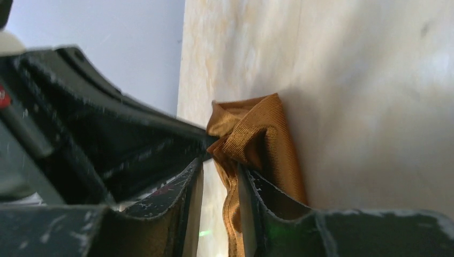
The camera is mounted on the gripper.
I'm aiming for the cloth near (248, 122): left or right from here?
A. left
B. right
B.

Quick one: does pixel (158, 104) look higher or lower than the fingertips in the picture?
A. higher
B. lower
A.

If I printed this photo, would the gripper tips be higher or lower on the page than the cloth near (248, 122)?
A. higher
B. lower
B.

